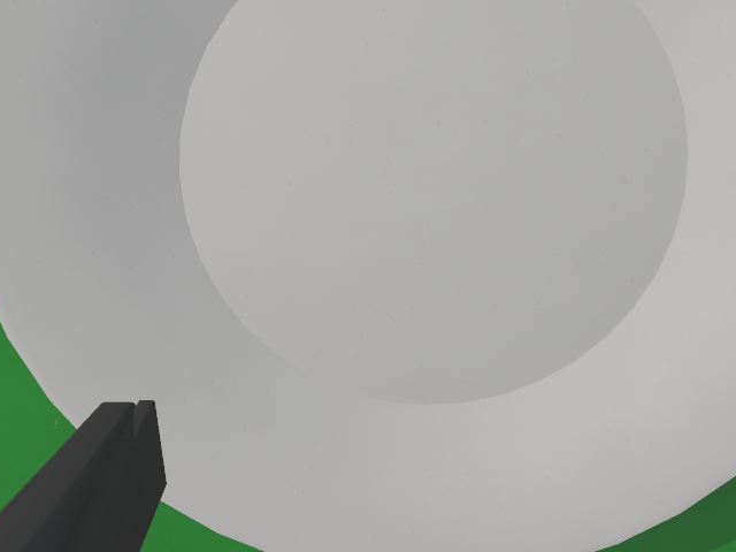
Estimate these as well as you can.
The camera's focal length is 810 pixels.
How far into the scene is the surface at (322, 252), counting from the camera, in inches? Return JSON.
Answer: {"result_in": 8.7}
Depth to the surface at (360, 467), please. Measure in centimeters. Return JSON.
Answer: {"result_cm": 23.8}
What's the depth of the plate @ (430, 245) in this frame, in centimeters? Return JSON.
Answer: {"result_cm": 21.9}
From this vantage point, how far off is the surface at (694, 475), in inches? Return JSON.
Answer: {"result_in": 8.8}
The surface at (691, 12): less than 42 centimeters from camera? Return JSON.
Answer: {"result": true}
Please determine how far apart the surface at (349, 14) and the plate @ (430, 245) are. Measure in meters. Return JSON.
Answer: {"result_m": 0.063}
